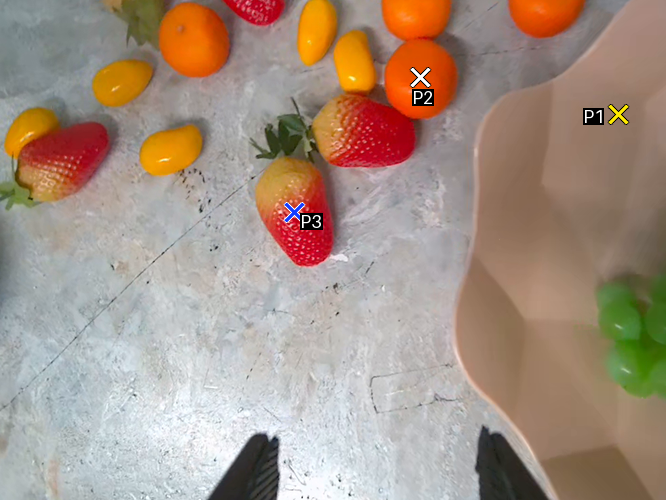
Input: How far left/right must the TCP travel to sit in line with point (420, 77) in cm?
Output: right by 2.9 centimeters
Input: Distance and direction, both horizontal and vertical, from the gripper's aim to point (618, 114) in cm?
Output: right by 13.3 centimeters / up by 1.6 centimeters
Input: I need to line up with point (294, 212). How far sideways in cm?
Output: left by 4.1 centimeters
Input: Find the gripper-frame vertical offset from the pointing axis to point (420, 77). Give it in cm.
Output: up by 2.9 centimeters
